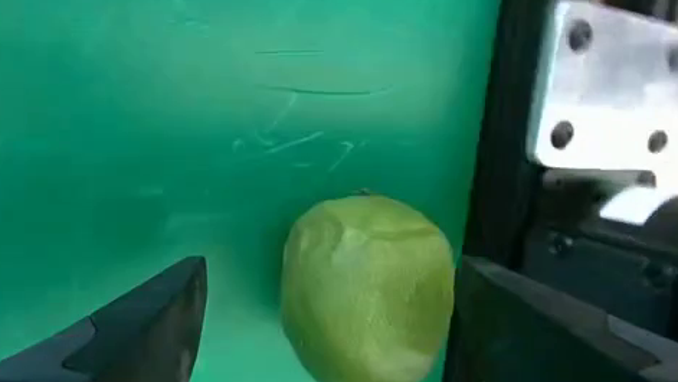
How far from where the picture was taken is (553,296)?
86 mm

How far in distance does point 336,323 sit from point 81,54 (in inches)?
3.78

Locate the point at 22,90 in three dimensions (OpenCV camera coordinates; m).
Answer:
(-0.081, -0.026, 0.113)

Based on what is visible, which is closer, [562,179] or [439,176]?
[562,179]

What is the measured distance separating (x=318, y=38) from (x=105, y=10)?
6.5cm

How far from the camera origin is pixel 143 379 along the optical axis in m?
0.067

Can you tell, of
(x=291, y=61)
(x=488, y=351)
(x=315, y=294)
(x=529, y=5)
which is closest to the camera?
(x=488, y=351)

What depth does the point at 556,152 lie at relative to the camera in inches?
6.36

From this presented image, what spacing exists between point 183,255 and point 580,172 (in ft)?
0.436

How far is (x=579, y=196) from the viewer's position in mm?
151

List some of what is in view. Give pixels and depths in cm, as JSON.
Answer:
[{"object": "yellow-green lime", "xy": [366, 291], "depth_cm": 11.3}, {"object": "black frame rail", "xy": [517, 162], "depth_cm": 17.4}]

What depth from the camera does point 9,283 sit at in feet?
0.394

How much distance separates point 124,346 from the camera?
62mm

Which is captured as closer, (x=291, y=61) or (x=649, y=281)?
(x=649, y=281)

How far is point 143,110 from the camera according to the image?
0.425ft

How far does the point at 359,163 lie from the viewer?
168 millimetres

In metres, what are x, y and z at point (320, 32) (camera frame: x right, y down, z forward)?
(-0.006, -0.051, 0.154)

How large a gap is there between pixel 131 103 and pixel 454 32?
0.386 ft
